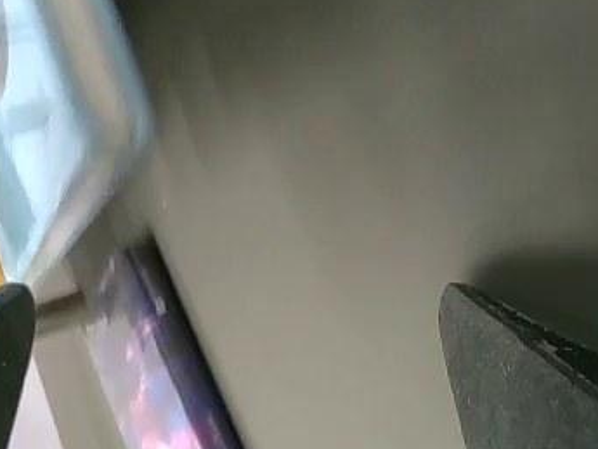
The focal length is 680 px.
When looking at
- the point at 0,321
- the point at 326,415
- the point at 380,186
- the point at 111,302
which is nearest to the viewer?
the point at 0,321

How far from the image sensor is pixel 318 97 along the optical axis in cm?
18.1

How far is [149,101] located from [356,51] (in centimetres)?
14.0

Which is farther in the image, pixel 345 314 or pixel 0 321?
pixel 345 314

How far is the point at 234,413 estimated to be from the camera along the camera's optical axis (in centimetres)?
30.1

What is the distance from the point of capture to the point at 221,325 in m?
0.28

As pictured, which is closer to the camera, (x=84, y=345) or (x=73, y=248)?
(x=73, y=248)

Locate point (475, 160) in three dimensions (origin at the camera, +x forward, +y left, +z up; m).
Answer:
(0.142, -0.036, 0.013)

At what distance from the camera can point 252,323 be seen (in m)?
0.26

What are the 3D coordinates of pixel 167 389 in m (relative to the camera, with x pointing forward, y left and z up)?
(0.307, 0.060, -0.075)

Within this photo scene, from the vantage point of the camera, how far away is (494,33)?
0.13m

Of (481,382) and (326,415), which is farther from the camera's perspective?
(326,415)

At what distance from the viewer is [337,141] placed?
180 millimetres

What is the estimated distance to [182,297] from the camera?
312 mm

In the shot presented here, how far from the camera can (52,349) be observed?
0.69 metres

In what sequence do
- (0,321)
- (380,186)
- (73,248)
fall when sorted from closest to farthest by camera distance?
(0,321)
(380,186)
(73,248)

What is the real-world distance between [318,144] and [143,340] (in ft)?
0.56

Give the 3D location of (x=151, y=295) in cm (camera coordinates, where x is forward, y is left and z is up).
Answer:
(30.7, 6.7, -3.2)

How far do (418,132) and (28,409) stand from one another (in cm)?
81.7

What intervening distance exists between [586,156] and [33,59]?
95 mm

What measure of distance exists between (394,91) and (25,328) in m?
0.10

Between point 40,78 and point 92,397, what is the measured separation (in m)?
0.52

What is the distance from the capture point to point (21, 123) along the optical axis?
0.13 metres
